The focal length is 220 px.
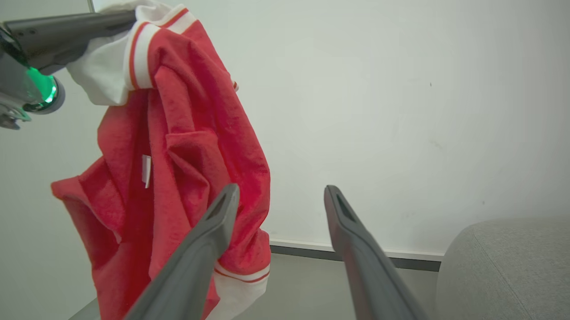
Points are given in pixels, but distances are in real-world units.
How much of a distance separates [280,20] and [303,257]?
2.757ft

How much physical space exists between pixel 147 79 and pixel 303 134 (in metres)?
0.604

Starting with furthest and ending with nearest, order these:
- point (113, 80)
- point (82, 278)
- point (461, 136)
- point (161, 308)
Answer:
point (82, 278) → point (461, 136) → point (113, 80) → point (161, 308)

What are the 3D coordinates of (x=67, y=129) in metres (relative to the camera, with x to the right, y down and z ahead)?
(-0.632, -0.141, 0.618)

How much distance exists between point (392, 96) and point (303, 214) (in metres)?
0.489

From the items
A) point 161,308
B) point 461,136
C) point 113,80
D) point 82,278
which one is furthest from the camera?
point 82,278

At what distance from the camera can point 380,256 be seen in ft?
0.225

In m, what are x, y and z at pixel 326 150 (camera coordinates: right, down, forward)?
(0.144, -0.090, 0.711)

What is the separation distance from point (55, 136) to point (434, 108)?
103.4 cm

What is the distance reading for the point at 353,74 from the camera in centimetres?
60.5

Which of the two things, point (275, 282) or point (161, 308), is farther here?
point (275, 282)

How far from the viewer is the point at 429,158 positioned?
61.5 centimetres

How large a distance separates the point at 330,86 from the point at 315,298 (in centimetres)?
67.1

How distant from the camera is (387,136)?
63.3 cm

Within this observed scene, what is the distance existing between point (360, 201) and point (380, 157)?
0.537ft

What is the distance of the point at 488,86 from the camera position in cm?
50.9

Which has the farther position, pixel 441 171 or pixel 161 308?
pixel 441 171

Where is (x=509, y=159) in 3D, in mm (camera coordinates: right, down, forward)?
(603, -48, 544)

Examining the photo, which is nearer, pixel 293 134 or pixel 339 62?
pixel 339 62

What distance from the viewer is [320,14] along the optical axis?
1.903 feet

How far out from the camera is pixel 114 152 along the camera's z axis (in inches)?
6.11

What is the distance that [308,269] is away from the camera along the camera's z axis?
83.5 centimetres

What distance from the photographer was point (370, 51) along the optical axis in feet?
1.881
